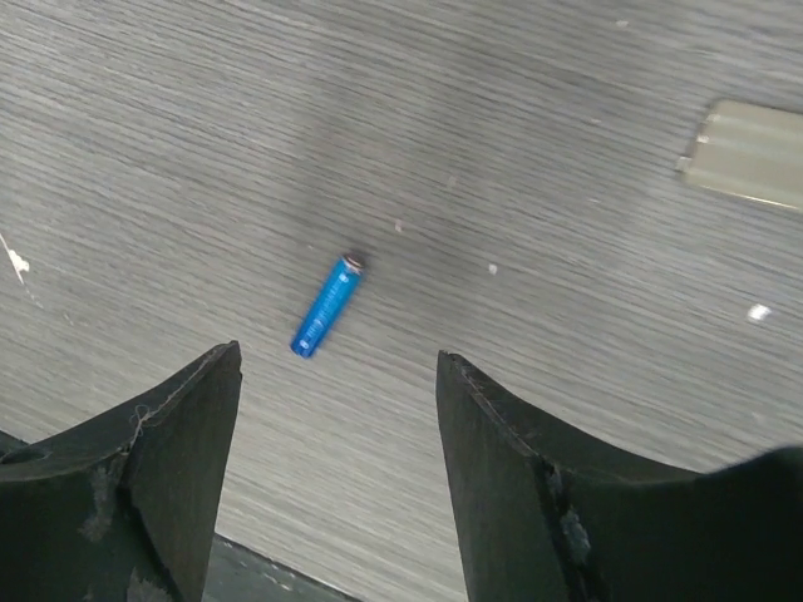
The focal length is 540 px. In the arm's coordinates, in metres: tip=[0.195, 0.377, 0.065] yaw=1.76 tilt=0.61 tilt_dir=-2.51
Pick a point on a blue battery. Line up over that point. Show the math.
Blue battery: at (326, 305)
Spot straight below the gripper: (379, 303)
Gap right in the image ≈ -0.017 m
Gap up in the image ≈ 0.001 m
Image right, in the arm's axes = (cos(yaw), sin(yaw)) = (cos(1.76), sin(1.76)) = (-0.188, 0.982)
Image up, in the arm's axes = (-sin(yaw), cos(yaw)) = (-0.982, -0.188)
Move = gap right × image right + gap up × image up = -0.017 × (-0.188, 0.982) + 0.001 × (-0.982, -0.188) = (0.002, -0.017) m
Target = tip + move = (0.195, 0.377) + (0.002, -0.017) = (0.197, 0.360) m
Distance to move = √(0.002² + (-0.017)²) = 0.017 m
Lined up already (within 0.02 m)? 0.017 < 0.02, so yes
